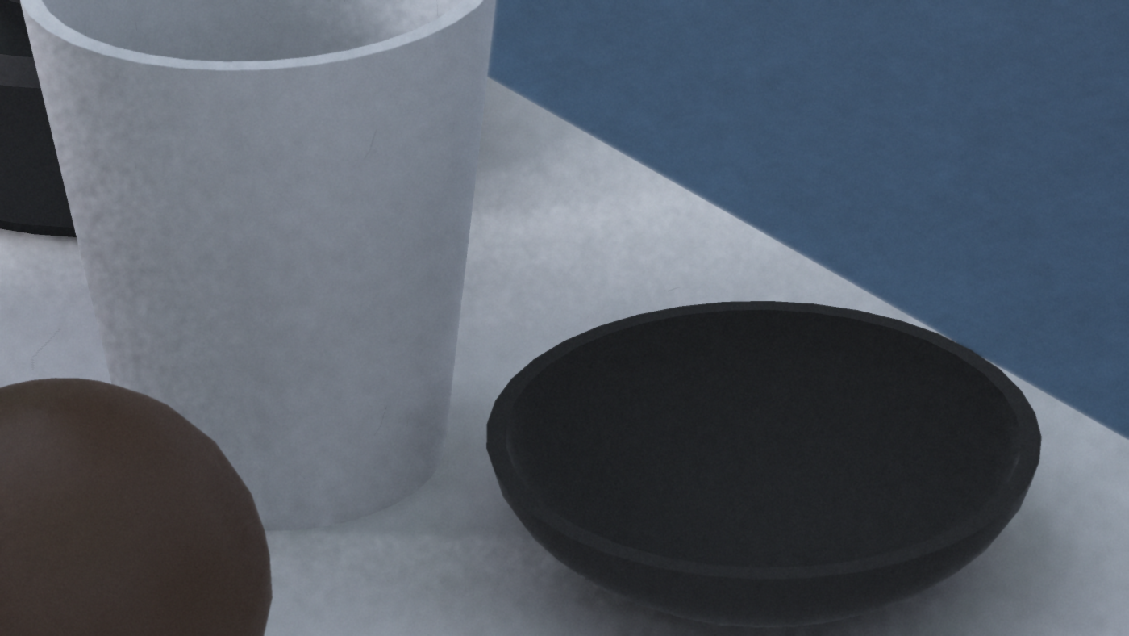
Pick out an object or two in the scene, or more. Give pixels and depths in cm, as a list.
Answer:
- bowl (763, 459): 56.9 cm

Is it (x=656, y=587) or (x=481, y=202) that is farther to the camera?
(x=481, y=202)

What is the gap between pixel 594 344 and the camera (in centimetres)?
57.0

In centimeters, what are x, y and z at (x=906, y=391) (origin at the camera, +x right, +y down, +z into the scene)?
(5.4, 1.2, 57.0)

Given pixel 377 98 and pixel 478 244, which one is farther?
pixel 478 244

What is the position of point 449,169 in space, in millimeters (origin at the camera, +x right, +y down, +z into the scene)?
(-17, -22, 540)

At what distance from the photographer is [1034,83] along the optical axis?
236.5 cm

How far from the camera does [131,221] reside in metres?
0.533

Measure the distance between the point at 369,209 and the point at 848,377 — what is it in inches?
3.53

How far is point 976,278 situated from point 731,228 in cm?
149.1

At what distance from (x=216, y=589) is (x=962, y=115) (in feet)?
6.161

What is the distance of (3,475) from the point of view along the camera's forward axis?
0.471m

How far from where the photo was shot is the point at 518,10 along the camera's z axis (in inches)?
97.80

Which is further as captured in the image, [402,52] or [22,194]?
[22,194]

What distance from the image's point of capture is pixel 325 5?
22.75 inches

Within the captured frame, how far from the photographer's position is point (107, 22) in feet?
1.855

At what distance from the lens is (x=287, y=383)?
0.544 meters

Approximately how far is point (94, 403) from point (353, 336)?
0.224 ft
